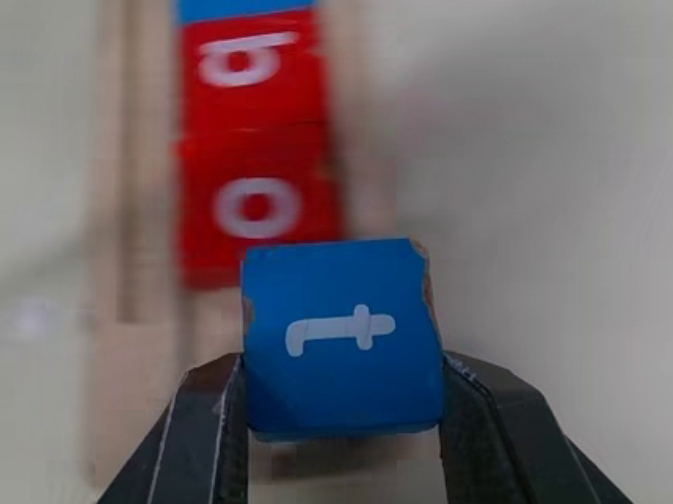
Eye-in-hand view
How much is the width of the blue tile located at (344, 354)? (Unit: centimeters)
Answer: Measured across, the blue tile located at (344, 354) comes to 2.9 cm.
